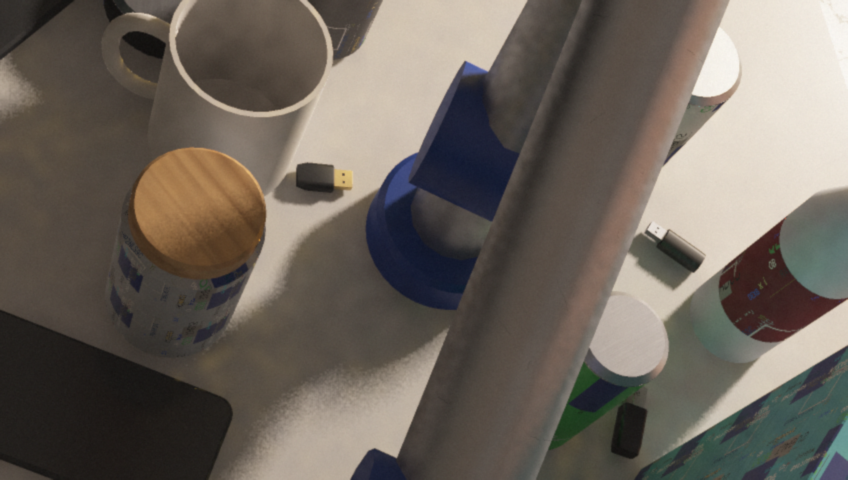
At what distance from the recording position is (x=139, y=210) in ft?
2.18

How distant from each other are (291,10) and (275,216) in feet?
0.43

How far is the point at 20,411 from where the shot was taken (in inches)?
28.75

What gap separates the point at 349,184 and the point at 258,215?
0.552ft

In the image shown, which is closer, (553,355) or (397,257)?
(553,355)

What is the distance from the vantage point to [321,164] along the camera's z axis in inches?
33.18

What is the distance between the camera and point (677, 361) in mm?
868

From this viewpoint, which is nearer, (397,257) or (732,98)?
(397,257)

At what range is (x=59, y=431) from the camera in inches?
28.82

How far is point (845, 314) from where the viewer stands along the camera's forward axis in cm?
92.1

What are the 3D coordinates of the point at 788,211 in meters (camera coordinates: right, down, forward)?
(0.253, -0.020, 0.942)

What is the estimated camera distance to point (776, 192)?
0.95 meters

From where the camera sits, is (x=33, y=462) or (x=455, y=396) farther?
(x=33, y=462)

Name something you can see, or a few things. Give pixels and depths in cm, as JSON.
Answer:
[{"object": "jar", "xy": [184, 251], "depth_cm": 66.3}]

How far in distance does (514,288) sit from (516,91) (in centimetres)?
18.3

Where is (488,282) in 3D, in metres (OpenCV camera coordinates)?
(0.026, 0.017, 0.546)

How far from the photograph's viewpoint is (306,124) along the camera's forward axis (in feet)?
2.55

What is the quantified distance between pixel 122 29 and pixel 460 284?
0.24 m
